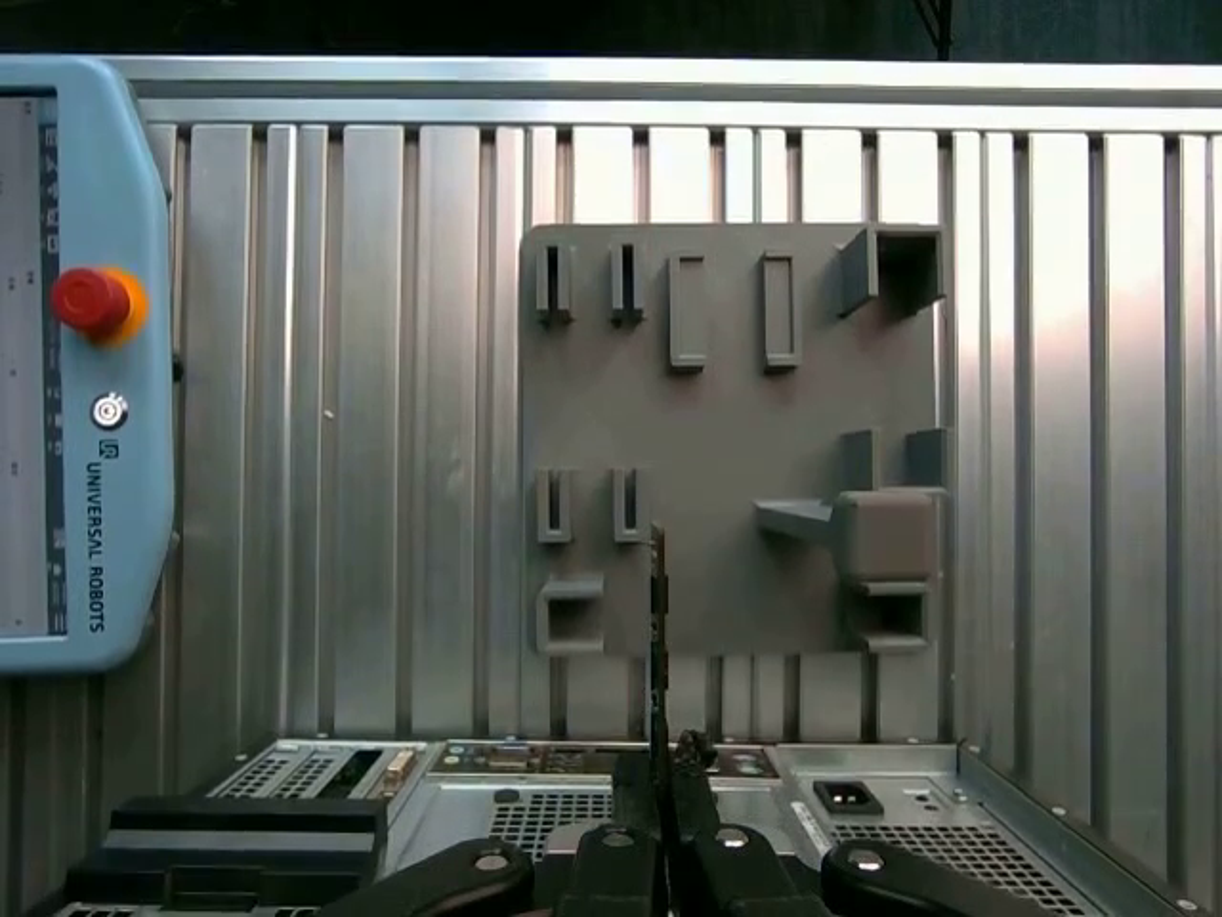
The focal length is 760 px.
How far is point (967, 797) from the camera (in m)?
0.347
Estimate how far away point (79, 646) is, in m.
0.349
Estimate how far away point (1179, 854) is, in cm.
38.2
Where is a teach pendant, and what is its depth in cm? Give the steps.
Position in the image: (77, 383)
Edge pixels: (87, 58), (87, 671)
Span in pixels = 671 − 58 = 613 px
Actual span ≈ 29.0 cm
Distance from the camera = focal length × actual span ÷ span in pixels = 760 × 29.0 ÷ 613 = 36.0 cm
